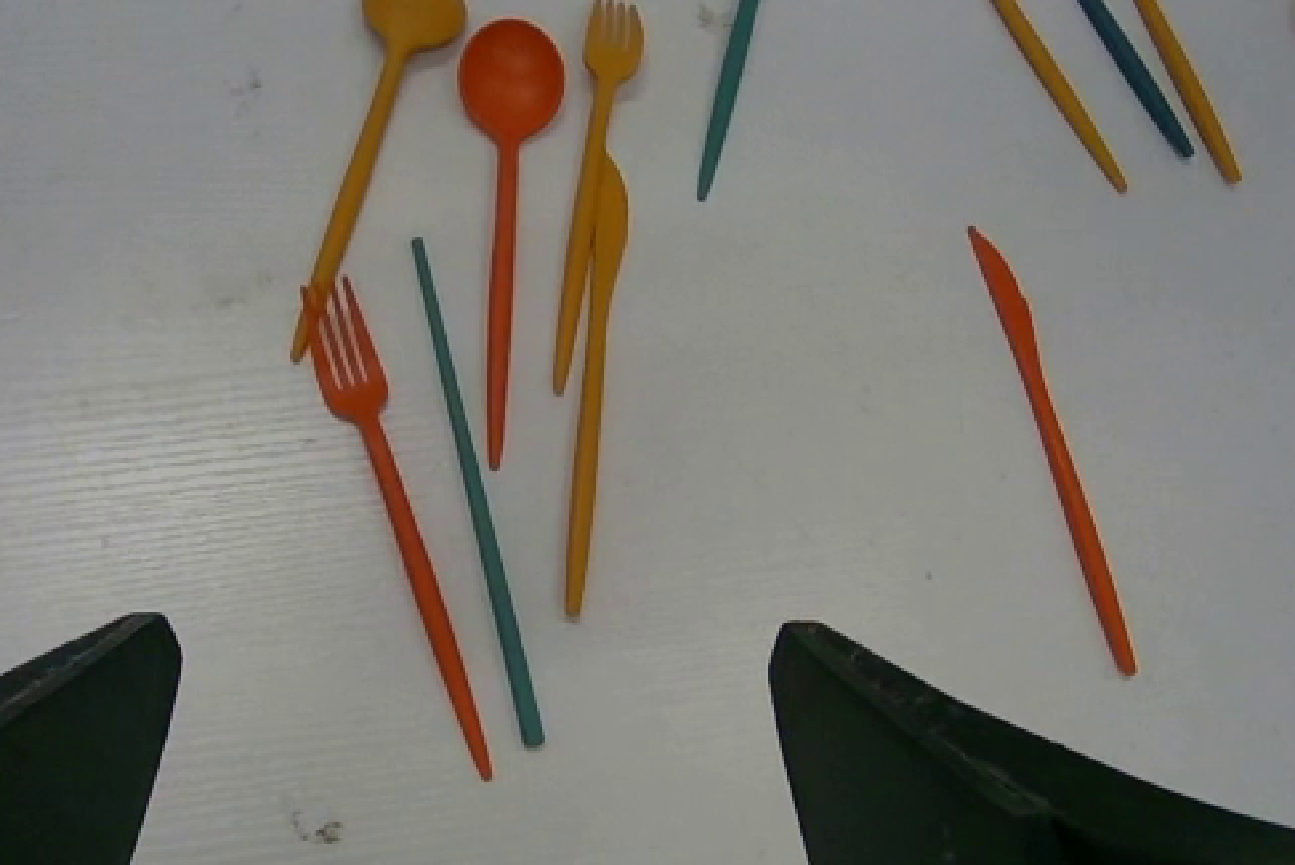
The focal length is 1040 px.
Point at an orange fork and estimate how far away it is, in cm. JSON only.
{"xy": [347, 360], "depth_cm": 36.4}
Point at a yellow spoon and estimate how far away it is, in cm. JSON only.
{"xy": [410, 6], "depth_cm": 39.6}
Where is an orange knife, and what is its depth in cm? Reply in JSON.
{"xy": [1003, 286], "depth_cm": 41.9}
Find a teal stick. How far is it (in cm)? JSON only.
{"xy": [517, 672], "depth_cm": 34.7}
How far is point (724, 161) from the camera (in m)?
0.413
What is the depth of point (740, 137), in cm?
41.7
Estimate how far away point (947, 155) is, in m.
0.431
